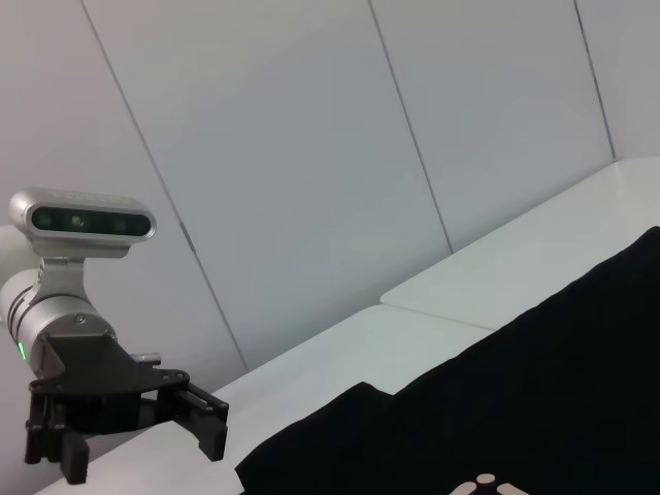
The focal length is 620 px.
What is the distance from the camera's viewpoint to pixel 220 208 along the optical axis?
917mm

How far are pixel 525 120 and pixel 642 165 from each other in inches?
8.86

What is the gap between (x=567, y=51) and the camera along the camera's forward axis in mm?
1116

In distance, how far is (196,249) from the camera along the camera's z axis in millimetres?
912

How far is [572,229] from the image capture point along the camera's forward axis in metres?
0.945

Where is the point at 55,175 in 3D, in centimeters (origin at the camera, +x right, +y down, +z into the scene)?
(-36.8, -9.7, 82.7)

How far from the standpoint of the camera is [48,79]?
80.9cm

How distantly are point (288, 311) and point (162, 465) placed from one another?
0.325 metres

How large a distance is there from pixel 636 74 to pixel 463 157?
0.329 metres

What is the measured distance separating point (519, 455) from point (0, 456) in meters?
0.675

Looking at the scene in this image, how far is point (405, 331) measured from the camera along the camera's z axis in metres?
0.819

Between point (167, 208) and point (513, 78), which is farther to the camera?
point (513, 78)

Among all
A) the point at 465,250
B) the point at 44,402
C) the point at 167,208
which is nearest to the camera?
the point at 44,402

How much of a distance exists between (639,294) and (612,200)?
0.385 m

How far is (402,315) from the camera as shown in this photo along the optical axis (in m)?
0.877

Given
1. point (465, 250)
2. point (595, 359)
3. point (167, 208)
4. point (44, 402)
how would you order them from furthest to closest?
point (465, 250)
point (167, 208)
point (595, 359)
point (44, 402)

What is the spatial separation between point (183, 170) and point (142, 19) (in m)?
0.206

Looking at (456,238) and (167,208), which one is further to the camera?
(456,238)

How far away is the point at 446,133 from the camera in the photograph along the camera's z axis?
3.438 ft

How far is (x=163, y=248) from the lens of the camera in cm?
89.4

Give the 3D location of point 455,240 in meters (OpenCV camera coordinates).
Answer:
(0.207, -0.015, 1.085)

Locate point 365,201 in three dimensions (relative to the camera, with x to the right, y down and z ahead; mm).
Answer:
(48, -78, 1007)
